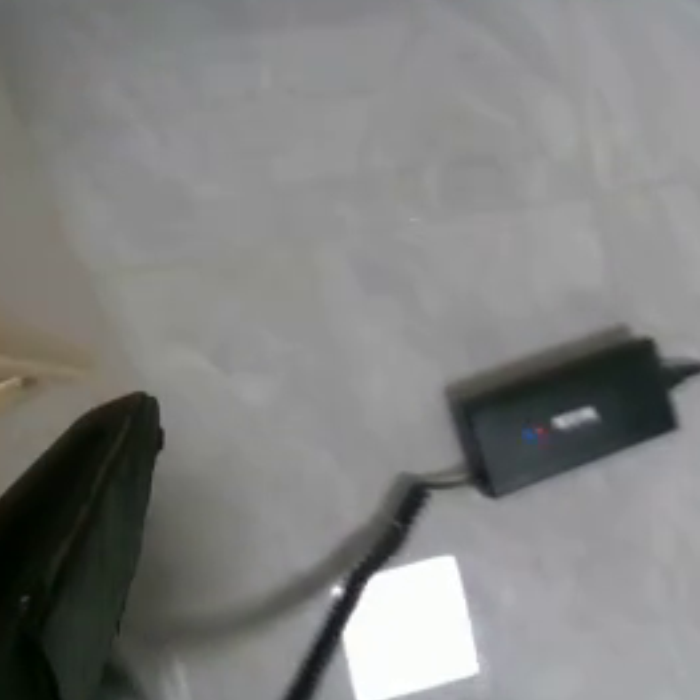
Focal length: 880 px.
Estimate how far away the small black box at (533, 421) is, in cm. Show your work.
Actual size: about 20.4 cm
Edges: (464, 445), (663, 378)
Size in the image = sqrt((663 - 464)^2 + (445 - 378)^2) = 210 px
Depth = focal length * actual size / size in the image = 880 * 20.4 / 210 = 85.5 cm
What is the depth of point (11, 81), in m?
0.744
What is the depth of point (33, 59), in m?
0.747
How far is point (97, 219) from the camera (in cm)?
77.1
